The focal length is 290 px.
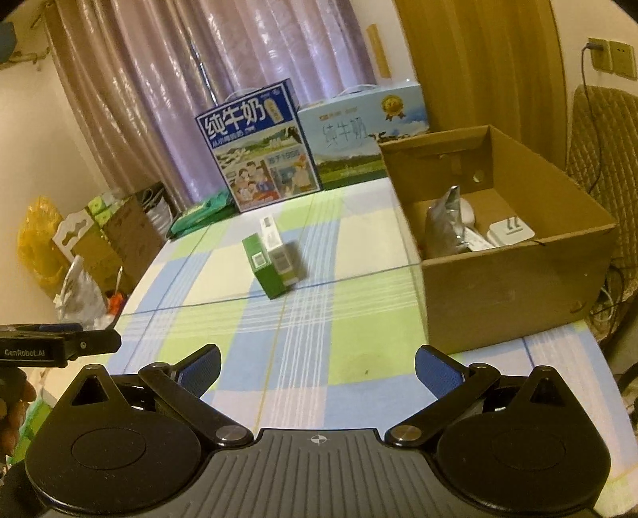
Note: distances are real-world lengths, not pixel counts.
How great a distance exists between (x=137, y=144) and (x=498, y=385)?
198.4 centimetres

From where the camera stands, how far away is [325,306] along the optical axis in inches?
16.07

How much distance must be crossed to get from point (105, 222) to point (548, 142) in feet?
5.585

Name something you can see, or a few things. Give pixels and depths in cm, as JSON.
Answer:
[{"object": "silver pouch", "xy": [445, 221], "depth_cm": 31.1}, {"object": "white charger", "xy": [512, 233], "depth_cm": 34.4}]

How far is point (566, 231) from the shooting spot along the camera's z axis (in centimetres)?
26.7

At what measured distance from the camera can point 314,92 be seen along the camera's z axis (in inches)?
51.81

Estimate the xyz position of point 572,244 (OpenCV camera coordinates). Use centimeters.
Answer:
(21.6, -2.7, 18.3)

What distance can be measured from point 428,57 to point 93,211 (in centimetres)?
164.1

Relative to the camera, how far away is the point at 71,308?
0.943 metres

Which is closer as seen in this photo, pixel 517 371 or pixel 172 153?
pixel 517 371

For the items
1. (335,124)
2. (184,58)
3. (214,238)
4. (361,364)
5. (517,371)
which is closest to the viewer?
(517,371)

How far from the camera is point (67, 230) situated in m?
1.159

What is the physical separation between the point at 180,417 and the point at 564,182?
396mm

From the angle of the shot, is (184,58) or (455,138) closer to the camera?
(455,138)

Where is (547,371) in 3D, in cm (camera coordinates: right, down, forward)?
(7.1, 3.0, 6.9)

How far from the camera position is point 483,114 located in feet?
2.078

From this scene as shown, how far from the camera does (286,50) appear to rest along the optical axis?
117.1 centimetres

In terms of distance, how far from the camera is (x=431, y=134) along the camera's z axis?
0.437 meters
